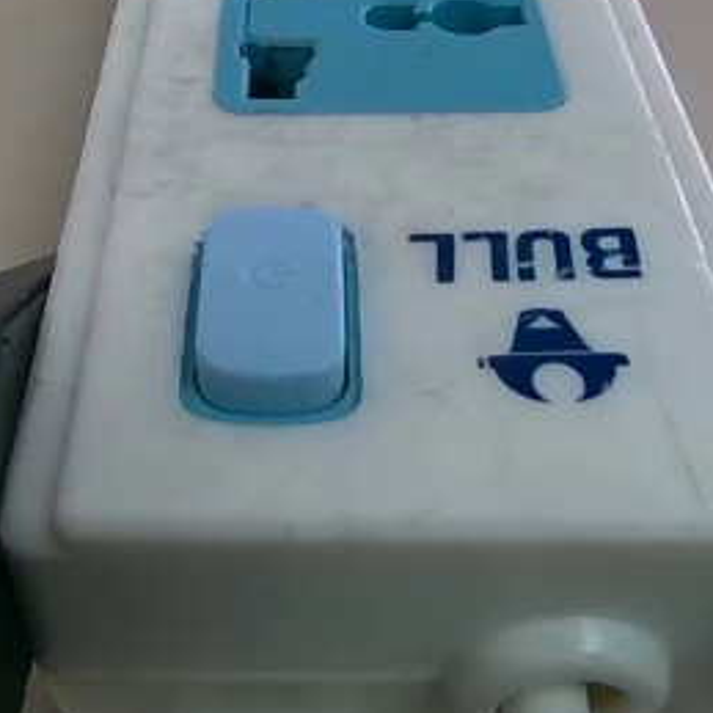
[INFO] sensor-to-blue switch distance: 7.7 centimeters
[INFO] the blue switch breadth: 1.2 centimeters
